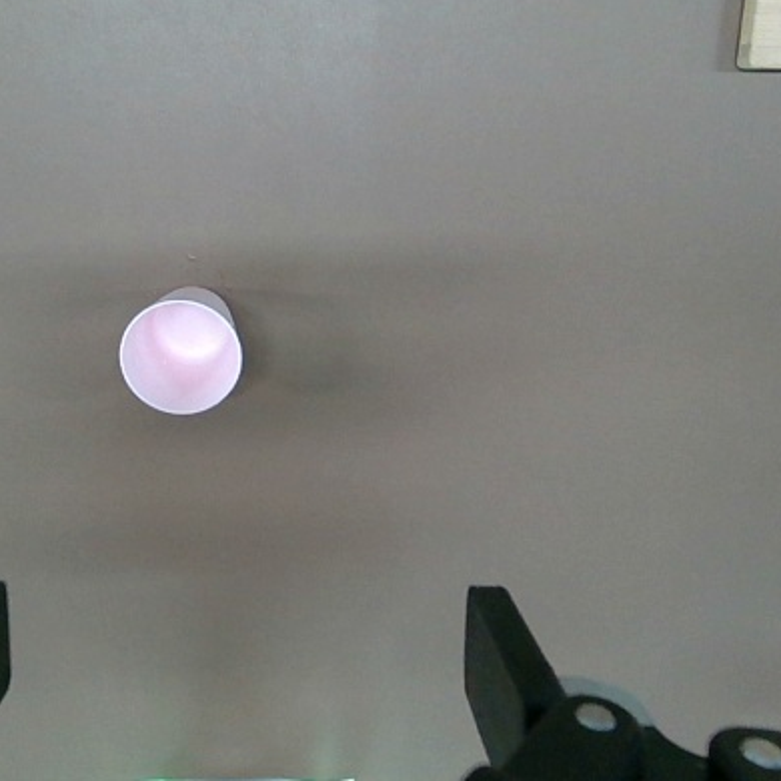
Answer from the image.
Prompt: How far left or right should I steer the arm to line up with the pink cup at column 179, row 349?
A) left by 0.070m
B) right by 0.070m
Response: A

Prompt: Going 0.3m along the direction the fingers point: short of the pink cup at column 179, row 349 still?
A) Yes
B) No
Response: A

